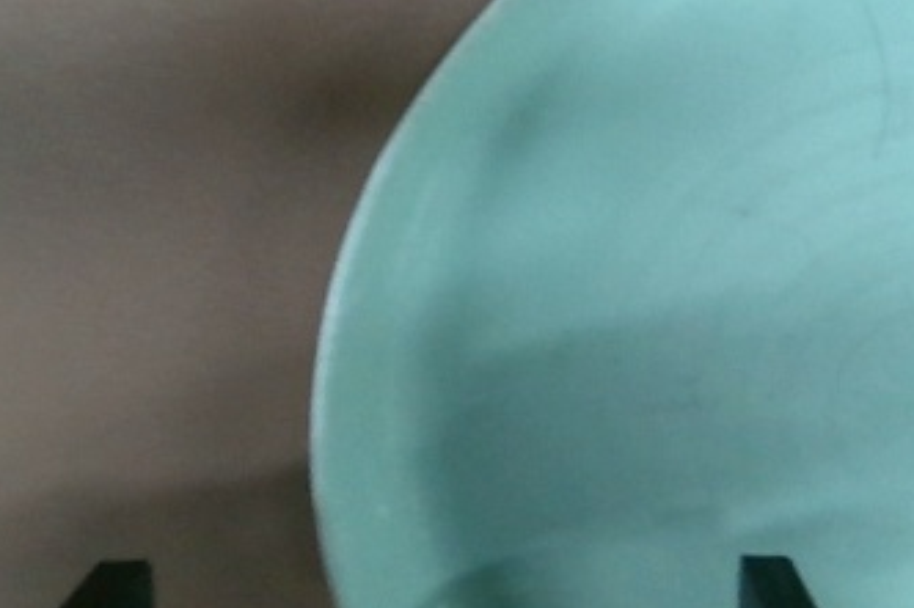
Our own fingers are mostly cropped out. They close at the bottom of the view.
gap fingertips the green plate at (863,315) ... 7.6 cm
